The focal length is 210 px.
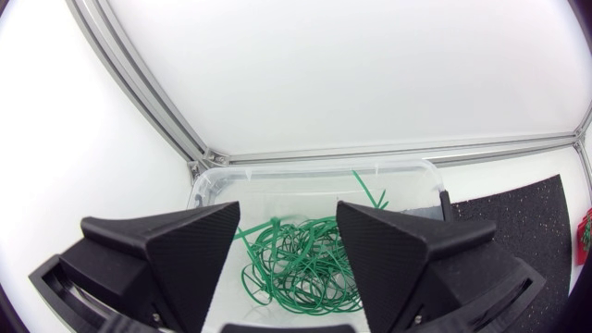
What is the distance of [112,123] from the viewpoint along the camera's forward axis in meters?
0.23

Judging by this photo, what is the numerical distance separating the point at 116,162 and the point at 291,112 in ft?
0.94

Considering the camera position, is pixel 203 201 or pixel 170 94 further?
pixel 170 94

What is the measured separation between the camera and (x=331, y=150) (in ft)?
1.29

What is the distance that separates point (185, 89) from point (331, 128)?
0.831ft

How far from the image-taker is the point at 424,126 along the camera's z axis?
31.4 centimetres

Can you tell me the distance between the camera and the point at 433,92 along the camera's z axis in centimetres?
25.3

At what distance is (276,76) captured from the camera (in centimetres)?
27.6

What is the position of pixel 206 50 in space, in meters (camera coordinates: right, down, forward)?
(-0.109, -0.136, 0.247)

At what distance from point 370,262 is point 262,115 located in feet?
0.99

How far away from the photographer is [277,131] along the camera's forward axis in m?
0.37

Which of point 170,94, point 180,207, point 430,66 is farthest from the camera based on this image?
point 180,207

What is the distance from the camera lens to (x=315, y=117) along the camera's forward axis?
33.3cm

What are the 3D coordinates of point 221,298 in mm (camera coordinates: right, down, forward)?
(-121, 271, 303)

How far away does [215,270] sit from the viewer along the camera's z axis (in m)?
0.08

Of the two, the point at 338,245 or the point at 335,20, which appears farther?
the point at 338,245

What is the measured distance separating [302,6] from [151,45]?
222mm

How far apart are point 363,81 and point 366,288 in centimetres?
25.9

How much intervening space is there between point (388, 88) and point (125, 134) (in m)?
0.40

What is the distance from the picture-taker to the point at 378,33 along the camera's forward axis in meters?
0.20

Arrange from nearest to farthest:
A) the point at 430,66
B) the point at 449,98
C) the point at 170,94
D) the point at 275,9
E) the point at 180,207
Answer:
the point at 275,9
the point at 430,66
the point at 449,98
the point at 170,94
the point at 180,207

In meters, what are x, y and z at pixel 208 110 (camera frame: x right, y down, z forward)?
(-0.136, -0.070, 0.341)

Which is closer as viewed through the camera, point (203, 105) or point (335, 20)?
point (335, 20)
